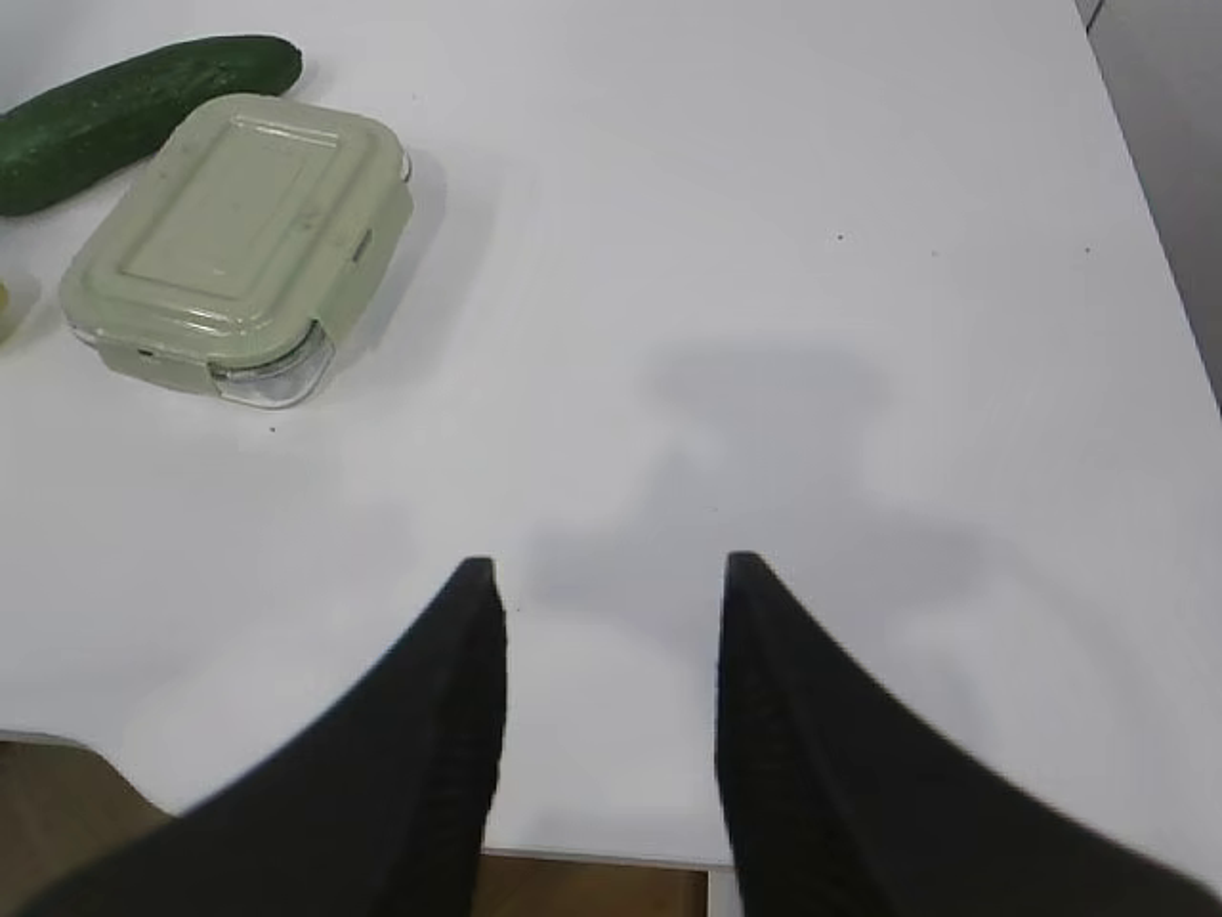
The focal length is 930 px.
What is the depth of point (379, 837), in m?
0.064
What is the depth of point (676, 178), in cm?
48.4
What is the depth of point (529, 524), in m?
0.375
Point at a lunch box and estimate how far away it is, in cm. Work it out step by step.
Pixel: (233, 245)
Opposite edges: (157, 384), (329, 108)
Span in pixels = √((329 - 157)² + (384 - 108)²) = 325 px
Physical span ≈ 14.1 cm
Depth = focal length × physical span / span in pixels = 930 × 14.1 / 325 = 40.3 cm
